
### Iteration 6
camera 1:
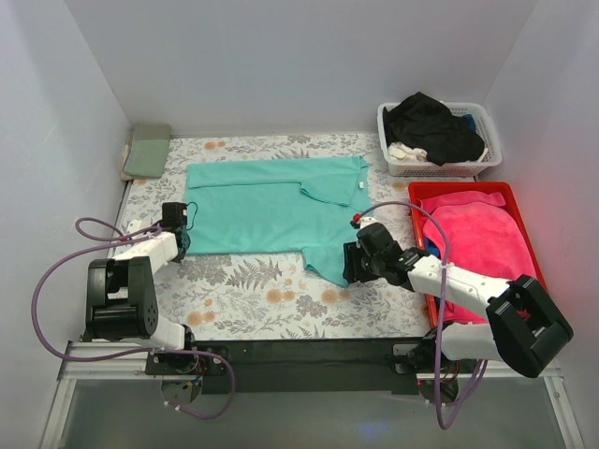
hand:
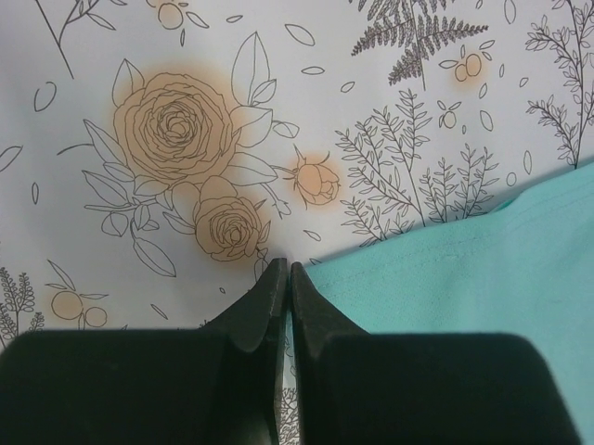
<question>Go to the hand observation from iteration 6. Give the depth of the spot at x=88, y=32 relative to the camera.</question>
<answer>0.118 m</answer>

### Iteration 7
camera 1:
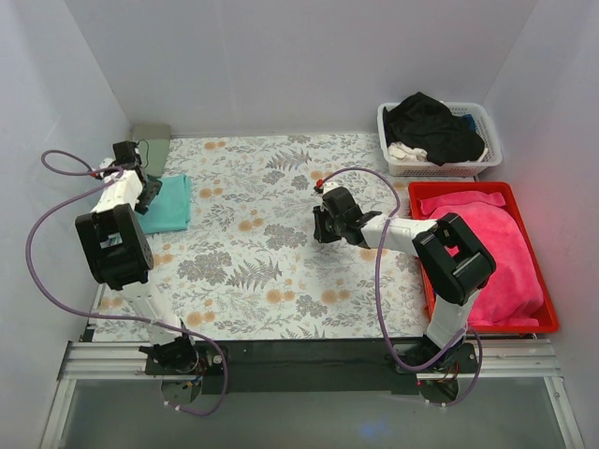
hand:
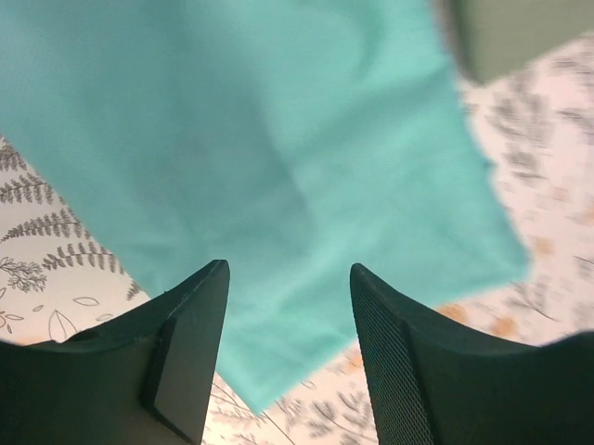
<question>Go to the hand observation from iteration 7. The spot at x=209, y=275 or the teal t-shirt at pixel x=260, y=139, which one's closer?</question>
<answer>the spot at x=209, y=275</answer>
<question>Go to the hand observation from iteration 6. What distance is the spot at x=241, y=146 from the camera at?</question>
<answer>0.138 m</answer>
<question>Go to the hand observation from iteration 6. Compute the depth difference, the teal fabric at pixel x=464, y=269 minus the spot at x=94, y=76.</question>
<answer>0.049 m</answer>
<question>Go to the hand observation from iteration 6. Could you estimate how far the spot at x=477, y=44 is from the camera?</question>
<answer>0.151 m</answer>
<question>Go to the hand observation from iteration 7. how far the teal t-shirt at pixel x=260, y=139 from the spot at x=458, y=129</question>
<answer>0.106 m</answer>
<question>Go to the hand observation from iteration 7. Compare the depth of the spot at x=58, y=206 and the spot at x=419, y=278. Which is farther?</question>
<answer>the spot at x=419, y=278</answer>
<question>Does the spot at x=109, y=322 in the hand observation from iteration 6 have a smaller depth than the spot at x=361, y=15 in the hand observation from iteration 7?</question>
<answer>yes</answer>
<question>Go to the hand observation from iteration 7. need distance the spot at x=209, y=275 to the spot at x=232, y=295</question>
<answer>0.085 m</answer>
